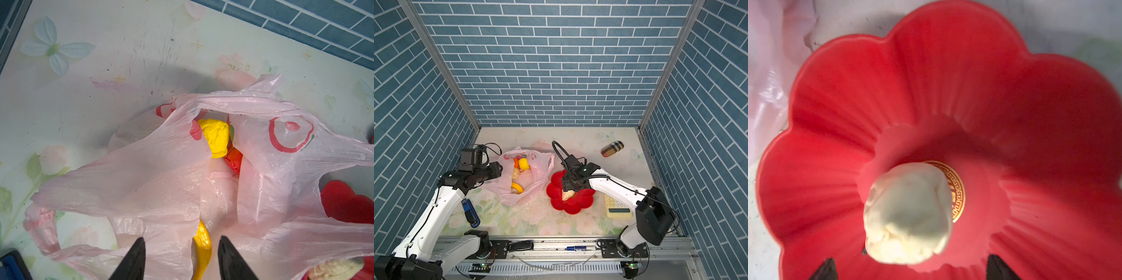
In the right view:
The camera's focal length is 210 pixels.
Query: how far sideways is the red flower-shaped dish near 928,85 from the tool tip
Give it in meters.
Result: right: 0.018 m
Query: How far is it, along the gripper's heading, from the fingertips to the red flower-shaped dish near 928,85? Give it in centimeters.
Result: 10.3 cm
